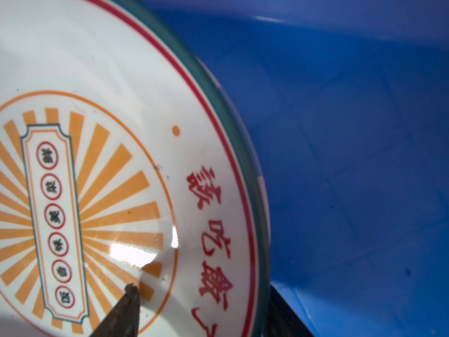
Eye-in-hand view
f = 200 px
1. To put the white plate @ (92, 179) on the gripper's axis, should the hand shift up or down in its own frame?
up
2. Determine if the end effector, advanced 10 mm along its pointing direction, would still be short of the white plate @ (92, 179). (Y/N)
Y
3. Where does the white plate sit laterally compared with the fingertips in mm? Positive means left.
+49
